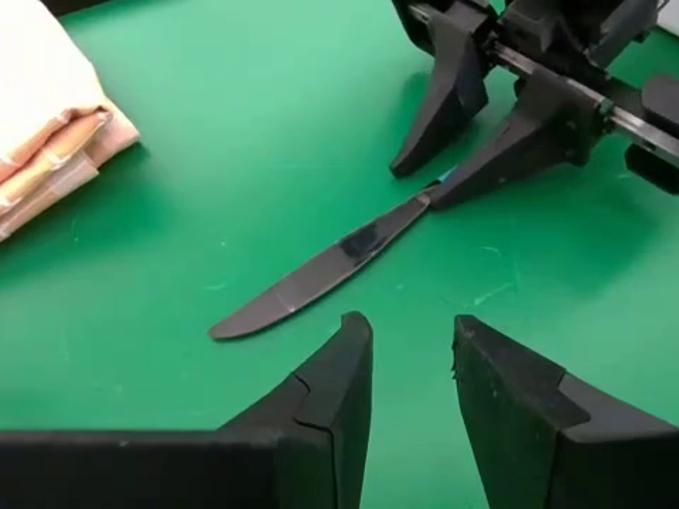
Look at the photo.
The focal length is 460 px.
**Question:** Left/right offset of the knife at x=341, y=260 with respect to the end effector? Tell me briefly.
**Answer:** 22 mm left, approximately.

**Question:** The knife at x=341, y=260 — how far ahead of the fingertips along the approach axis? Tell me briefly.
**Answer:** Looks like 109 mm.

